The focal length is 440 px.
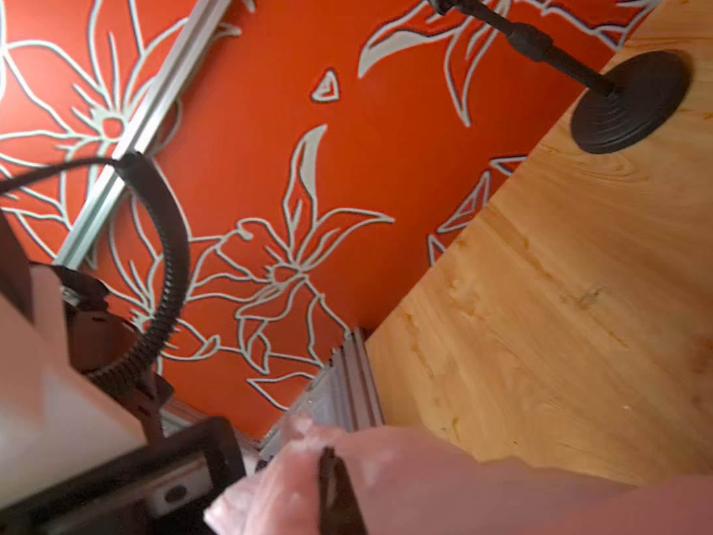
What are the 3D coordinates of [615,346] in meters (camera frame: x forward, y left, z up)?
(0.383, -0.207, -0.057)

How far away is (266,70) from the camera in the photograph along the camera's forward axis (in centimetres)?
54.1

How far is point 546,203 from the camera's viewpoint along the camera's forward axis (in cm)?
52.7

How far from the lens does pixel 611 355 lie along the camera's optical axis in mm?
383

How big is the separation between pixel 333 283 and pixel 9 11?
53.0 cm

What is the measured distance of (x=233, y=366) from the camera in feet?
2.434

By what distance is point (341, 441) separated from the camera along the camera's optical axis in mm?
128

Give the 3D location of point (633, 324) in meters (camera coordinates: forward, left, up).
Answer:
(0.380, -0.220, -0.041)

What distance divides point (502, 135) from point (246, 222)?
38.6 cm

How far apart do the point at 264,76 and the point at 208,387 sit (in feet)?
1.603

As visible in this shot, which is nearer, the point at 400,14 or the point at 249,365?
the point at 400,14

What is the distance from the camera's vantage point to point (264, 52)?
1.741 ft

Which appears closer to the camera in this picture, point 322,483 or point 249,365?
point 322,483

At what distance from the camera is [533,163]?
0.580 m

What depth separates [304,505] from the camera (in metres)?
0.082

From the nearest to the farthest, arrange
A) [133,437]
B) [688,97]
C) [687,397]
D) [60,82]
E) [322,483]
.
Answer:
[322,483], [133,437], [687,397], [688,97], [60,82]

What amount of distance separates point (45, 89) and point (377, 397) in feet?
1.838

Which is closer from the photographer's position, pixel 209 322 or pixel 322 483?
pixel 322 483

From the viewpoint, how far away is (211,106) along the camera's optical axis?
54.9 centimetres

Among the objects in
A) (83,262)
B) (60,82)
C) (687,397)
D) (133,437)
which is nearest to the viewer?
(133,437)

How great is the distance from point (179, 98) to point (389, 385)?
1.448ft

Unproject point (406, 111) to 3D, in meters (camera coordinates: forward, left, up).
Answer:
(0.598, -0.065, 0.201)

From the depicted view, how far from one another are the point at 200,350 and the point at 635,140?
2.114ft
